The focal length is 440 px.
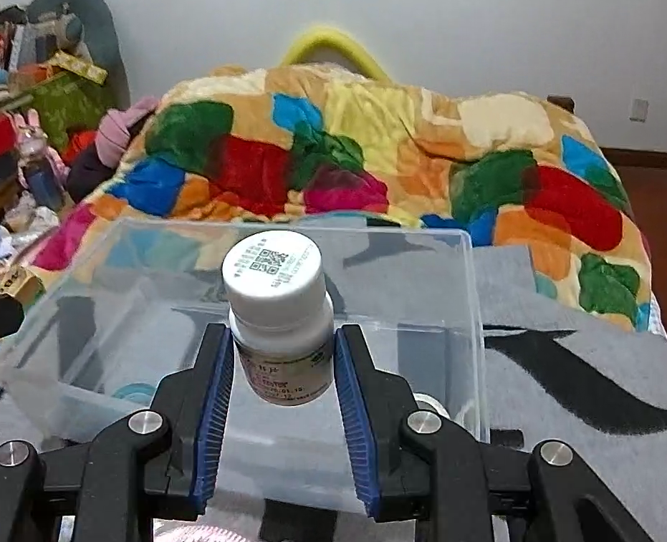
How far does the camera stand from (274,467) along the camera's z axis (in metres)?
0.18

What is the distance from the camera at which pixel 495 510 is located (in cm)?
7.1

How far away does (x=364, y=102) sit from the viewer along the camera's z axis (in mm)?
775

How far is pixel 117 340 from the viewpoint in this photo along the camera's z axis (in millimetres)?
304

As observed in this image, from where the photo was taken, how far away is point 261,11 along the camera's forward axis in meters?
1.43

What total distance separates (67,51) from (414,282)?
1.77 m

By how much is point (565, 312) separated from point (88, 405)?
36.3 cm

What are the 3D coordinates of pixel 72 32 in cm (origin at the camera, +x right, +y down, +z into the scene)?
(-102.0, -94.1, 134.1)

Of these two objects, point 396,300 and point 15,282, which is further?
point 396,300

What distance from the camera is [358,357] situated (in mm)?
103

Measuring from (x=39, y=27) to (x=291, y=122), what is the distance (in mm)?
1448

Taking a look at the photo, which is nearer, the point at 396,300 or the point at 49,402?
the point at 49,402

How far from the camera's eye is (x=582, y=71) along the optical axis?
140.6cm

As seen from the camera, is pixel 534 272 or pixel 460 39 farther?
pixel 460 39

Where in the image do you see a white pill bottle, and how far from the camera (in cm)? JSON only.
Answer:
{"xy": [281, 321], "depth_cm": 10.2}

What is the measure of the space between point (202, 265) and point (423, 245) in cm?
15.8

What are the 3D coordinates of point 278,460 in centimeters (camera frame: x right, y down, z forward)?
(-2.1, 7.9, 17.1)

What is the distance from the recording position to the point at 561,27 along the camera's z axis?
4.287 ft
